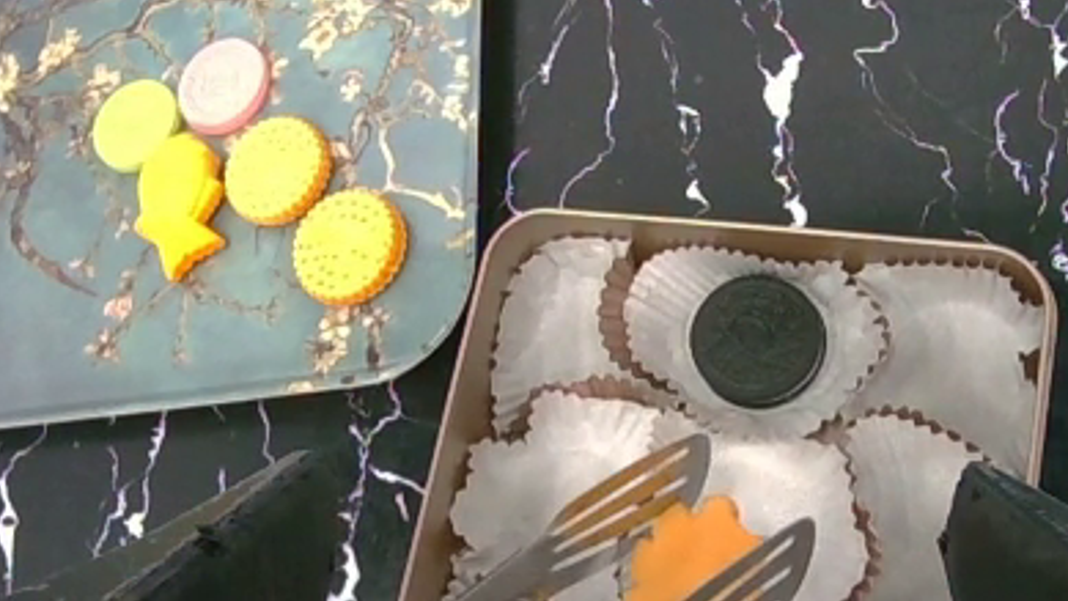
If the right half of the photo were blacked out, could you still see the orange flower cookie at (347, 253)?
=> yes
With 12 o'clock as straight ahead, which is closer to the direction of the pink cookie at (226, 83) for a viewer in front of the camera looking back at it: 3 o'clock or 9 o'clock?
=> 3 o'clock
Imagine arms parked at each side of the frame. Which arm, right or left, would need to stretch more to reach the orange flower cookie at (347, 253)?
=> right
